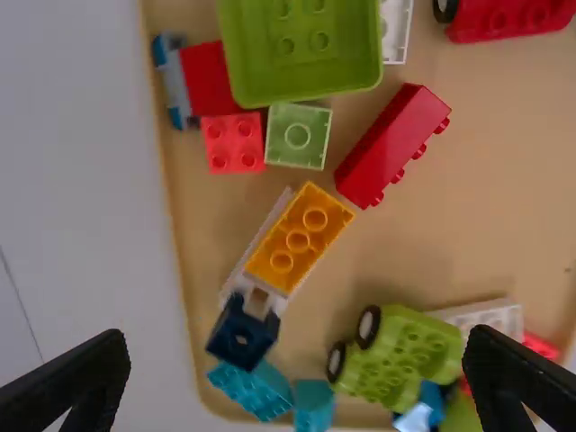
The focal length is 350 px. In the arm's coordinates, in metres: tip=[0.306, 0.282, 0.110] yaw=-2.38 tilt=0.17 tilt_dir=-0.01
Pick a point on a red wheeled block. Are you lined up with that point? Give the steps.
Red wheeled block: pixel (503, 19)
Spot straight below the gripper: (320, 217)
Gap right in the picture: about 0.083 m
Gap up in the picture: about 0.097 m
Picture right, in the arm's axes = (cos(yaw), sin(yaw)) = (cos(-2.38), sin(-2.38)) = (-0.724, -0.690)
Picture up, in the arm's axes = (-sin(yaw), cos(yaw)) = (0.690, -0.724)
Move = gap right * picture right + gap up * picture up = 0.083 * (-0.724, -0.690) + 0.097 * (0.690, -0.724) = (0.007, -0.127) m
Target = tip + move = (0.306, 0.282) + (0.007, -0.127) = (0.313, 0.155) m
Length of the move = sqrt(0.007^2 + (-0.127)^2) = 0.127 m
Lined up (within 0.02 m)? 0.127 >= 0.02, so no
